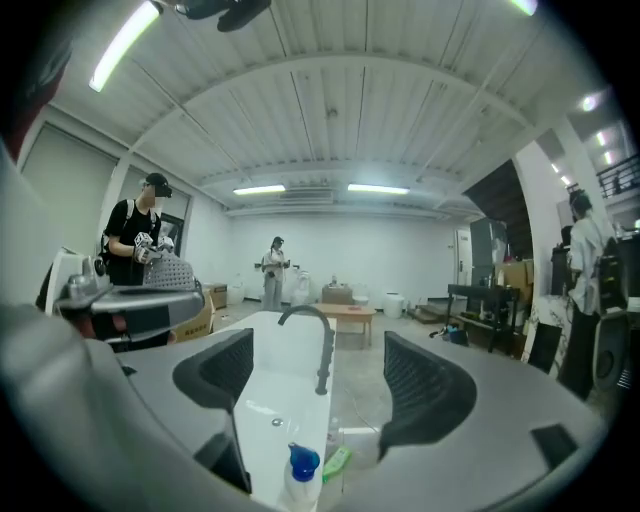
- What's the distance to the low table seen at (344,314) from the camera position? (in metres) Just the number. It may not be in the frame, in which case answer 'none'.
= 1.90
